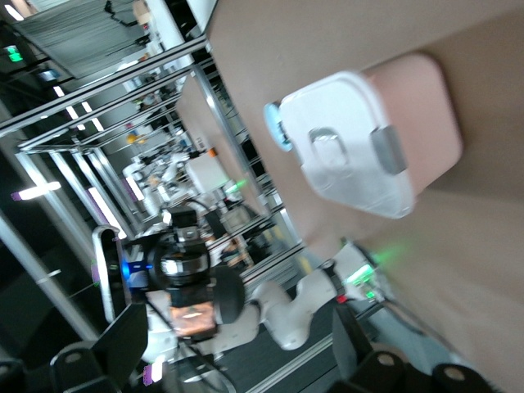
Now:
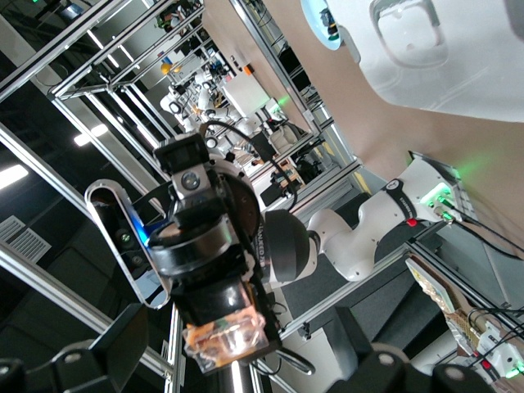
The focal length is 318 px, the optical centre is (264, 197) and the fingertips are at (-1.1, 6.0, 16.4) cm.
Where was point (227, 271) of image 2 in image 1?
[201, 280]
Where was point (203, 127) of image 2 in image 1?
[183, 202]
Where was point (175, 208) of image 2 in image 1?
[178, 245]
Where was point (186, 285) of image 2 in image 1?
[179, 284]
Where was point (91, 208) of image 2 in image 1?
[97, 243]
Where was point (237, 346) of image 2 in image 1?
[196, 325]
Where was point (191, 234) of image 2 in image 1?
[188, 258]
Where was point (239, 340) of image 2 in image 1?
[198, 322]
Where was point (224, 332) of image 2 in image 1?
[191, 315]
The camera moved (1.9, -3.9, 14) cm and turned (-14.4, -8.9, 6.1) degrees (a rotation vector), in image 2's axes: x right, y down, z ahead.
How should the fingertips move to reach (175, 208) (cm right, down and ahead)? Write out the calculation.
Same point in image 1: (178, 245)
Lens distortion: small
Without the rotation = (178, 245) rotated by (14.4, 8.9, -6.1) degrees = (231, 170)
Disparity in x = 231 - 175 = 56 px
Pixels from centre = 231 - 264 = -33 px
Depth = (focal length × move right - pixels from centre × move ahead) / disparity = (318 × 1.9 - (-33) × 14) / 56 = (604.2 - (-462)) / 56 = 1066.2 / 56 = 19.0 cm
Right of the camera = (x - centre x) × depth / focal length = (175 - 264) × 19.0 / 318 = -5.3 cm
Down from the camera = (y - centre y) × depth / focal length = (208 - 197) × 19.0 / 318 = 0.7 cm
From the fingertips = (right, down, depth) - fingertips = (-5.3, 0.7, 19.0) - (-1.1, 6.0, 16.4) = (-4.2, -5.3, 2.6) cm
If I closed now, would that point be between the fingertips? no
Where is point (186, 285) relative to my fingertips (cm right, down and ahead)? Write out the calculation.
Same point in image 1: (179, 284)
Lens distortion: small
Without the rotation = (179, 284) rotated by (14.4, 8.9, -6.1) degrees = (237, 206)
Disparity in y = 206 - 285 = -79 px
Pixels from centre = 206 - 197 = 9 px
Depth = (focal length × move down - pixels from centre × move ahead) / disparity = (318 × (-3.9) - 9 × 14) / (-79) = (-1240.2 - 126) / (-79) = -1366.2 / (-79) = 17.3 cm
Right of the camera = (x - centre x) × depth / focal length = (186 - 264) × 17.3 / 318 = -4.2 cm
Down from the camera = (y - centre y) × depth / focal length = (285 - 197) × 17.3 / 318 = 4.8 cm
From the fingertips = (right, down, depth) - fingertips = (-4.2, 4.8, 17.3) - (-1.1, 6.0, 16.4) = (-3.1, -1.2, 0.9) cm
If I closed now, would that point be between the fingertips? maybe
